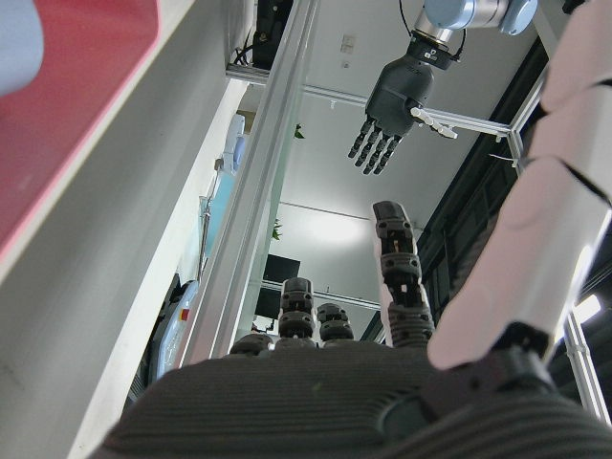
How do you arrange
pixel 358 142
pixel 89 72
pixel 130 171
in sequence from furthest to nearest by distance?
pixel 358 142 > pixel 130 171 > pixel 89 72

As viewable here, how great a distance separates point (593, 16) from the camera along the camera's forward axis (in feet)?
0.27

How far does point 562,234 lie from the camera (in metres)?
0.07

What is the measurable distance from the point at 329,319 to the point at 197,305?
16.5 cm

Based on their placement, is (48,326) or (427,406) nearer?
(427,406)

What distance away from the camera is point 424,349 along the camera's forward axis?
0.10 metres

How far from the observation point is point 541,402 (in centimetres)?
7.1

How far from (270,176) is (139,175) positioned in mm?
243

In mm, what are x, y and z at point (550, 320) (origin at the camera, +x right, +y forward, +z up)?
(41, 74, -15)

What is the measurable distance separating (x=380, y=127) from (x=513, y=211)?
819 mm

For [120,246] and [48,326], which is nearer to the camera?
[48,326]

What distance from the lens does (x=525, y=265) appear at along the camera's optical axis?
7.6 centimetres

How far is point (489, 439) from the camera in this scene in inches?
2.75

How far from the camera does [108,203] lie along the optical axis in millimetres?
545

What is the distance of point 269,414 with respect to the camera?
0.276ft

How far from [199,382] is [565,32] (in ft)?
0.34

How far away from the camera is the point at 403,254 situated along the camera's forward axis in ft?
0.63

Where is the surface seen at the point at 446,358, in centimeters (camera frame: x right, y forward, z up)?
(2.6, 8.4, -2.4)

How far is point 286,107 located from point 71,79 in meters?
0.33

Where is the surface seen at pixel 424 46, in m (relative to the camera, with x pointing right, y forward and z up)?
(0.210, 0.795, 0.335)

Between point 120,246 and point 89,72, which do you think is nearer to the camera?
point 89,72

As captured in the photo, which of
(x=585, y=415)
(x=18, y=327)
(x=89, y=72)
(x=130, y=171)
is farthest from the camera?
(x=130, y=171)

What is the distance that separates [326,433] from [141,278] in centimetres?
70.1
